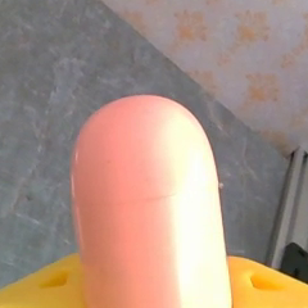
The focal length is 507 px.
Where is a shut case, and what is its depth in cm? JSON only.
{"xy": [149, 227], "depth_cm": 6.3}
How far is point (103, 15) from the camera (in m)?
0.699
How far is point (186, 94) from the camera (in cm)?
68.5
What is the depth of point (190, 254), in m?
0.064
